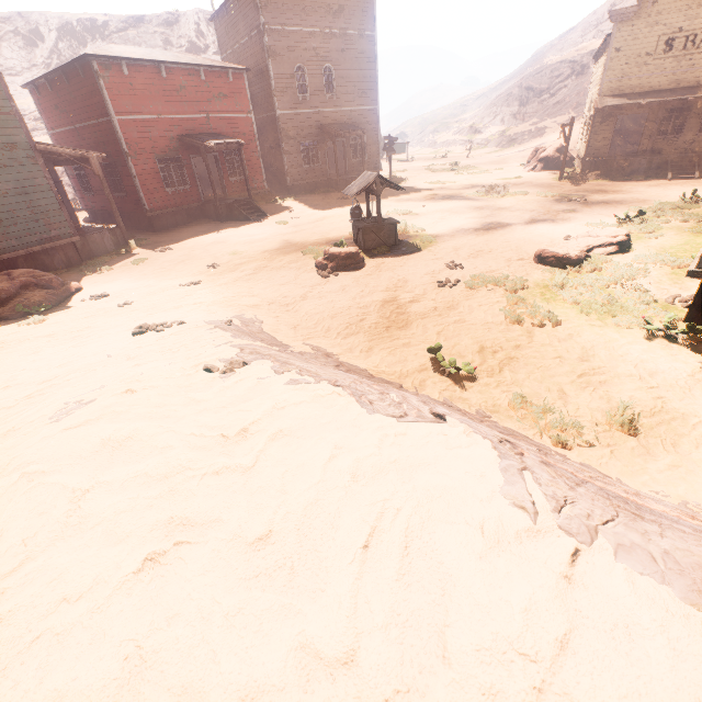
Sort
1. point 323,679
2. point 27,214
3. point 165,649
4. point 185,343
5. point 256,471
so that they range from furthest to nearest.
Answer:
1. point 27,214
2. point 185,343
3. point 256,471
4. point 165,649
5. point 323,679

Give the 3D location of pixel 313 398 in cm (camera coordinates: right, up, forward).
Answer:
(-22, -28, 203)

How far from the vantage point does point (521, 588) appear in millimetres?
916

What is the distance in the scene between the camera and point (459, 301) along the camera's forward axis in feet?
26.6

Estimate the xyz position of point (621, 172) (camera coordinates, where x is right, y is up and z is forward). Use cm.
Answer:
(1624, 1070, 2108)

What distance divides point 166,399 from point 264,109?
87.8ft

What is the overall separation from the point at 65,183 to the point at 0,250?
2579 centimetres

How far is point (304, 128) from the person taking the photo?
75.8 feet

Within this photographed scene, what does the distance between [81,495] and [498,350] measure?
20.1 feet

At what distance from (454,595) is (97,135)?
23004 millimetres

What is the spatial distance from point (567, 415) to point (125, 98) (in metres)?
20.9

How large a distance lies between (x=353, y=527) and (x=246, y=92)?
990 inches

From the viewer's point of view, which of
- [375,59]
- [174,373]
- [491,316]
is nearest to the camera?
[174,373]

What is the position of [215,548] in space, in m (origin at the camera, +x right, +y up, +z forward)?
(-0.41, -0.60, 1.06)

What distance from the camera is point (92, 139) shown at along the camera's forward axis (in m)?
17.3

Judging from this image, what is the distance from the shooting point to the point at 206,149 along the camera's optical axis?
17.1m

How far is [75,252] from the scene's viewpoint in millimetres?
13898

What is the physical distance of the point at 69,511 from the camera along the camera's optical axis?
1.26 meters

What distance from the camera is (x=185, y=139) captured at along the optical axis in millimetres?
17719

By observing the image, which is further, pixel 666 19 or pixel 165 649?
pixel 666 19

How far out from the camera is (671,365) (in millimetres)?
5449

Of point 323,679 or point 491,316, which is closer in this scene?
point 323,679

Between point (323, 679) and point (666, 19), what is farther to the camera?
point (666, 19)
